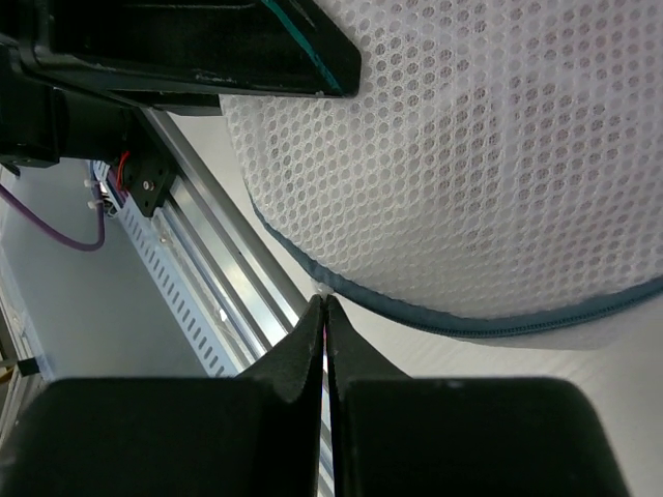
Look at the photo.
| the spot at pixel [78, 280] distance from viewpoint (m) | 0.536 |
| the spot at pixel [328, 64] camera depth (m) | 0.108 |
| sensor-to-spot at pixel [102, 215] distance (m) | 0.469 |
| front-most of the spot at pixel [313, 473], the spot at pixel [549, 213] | spot at pixel [313, 473] |
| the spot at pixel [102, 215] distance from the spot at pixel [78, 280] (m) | 0.126 |
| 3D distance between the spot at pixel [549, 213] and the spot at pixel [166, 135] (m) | 0.361 |
